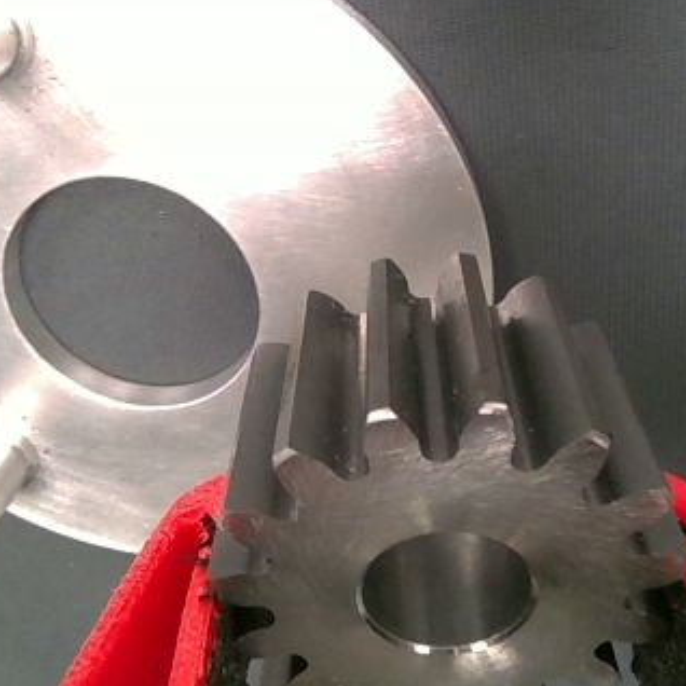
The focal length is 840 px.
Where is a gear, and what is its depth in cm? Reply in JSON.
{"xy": [447, 508], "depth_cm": 7.0}
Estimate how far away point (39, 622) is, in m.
0.21
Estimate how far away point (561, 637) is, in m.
0.08
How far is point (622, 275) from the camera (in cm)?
15.1
